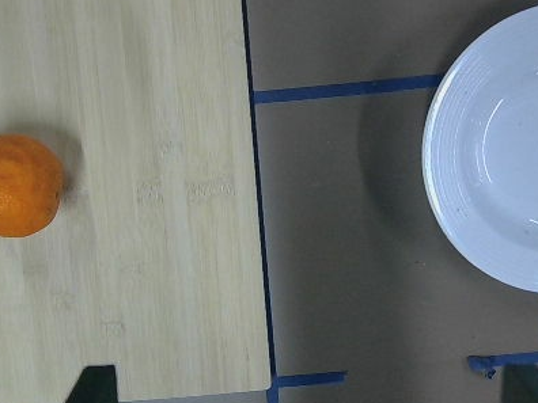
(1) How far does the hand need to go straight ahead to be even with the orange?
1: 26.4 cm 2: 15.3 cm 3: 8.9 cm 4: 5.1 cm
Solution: 1
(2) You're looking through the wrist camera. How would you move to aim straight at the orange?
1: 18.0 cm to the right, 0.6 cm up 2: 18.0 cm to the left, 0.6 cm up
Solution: 2
